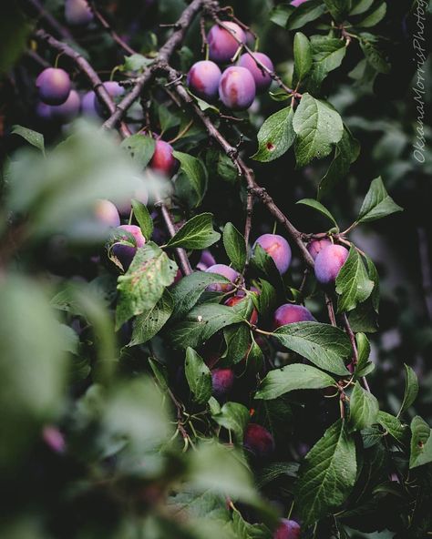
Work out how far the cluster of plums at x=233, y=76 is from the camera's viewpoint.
730 millimeters
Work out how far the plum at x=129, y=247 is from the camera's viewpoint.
623 millimeters
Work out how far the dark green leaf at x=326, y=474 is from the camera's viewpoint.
578 millimeters
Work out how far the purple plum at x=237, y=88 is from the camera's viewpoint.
727 millimeters
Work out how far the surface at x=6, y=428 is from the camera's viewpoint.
372 millimeters
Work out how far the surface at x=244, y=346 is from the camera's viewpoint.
615 millimeters
